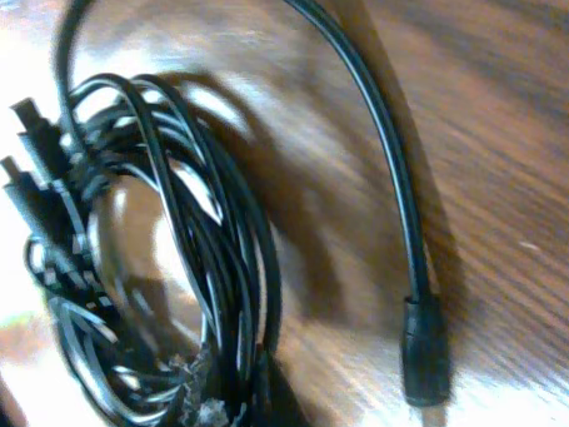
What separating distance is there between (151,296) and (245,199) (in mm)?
58

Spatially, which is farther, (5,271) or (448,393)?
(5,271)

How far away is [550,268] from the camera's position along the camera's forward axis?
0.072m

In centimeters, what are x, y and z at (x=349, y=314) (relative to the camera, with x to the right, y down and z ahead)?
(1.5, 2.3, 9.5)

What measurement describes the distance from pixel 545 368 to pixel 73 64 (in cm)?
14.7

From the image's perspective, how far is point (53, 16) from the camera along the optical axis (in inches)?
4.97

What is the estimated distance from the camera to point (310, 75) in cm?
8.5

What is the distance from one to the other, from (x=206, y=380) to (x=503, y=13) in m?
0.078

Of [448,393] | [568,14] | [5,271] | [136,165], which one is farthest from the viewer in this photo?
[5,271]

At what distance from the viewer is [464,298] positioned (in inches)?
3.18

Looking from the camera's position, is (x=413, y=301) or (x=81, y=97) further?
(x=81, y=97)

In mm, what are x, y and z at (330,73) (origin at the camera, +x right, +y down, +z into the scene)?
(9, -28, 83)

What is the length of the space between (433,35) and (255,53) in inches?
1.46

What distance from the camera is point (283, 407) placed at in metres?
0.064

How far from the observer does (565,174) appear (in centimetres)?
6.8

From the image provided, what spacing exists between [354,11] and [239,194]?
0.046 m

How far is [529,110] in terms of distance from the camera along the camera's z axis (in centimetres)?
6.9

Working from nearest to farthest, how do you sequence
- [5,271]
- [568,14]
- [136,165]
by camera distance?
[568,14], [136,165], [5,271]

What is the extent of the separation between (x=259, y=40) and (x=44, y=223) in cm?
9.7

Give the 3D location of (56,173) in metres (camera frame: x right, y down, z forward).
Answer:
(-0.076, -0.013, 0.128)

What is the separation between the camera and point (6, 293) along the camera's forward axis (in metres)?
0.209

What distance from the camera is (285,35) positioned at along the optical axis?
0.282ft
